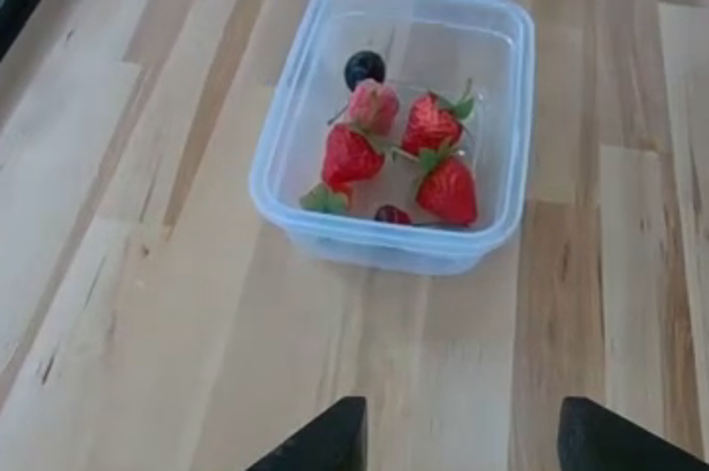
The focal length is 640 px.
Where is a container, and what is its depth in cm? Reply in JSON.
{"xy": [454, 36], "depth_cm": 39.9}
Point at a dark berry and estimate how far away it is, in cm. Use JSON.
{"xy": [366, 67], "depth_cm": 35.8}
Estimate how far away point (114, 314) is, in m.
0.296
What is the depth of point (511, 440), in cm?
27.9
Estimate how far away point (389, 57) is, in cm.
38.7
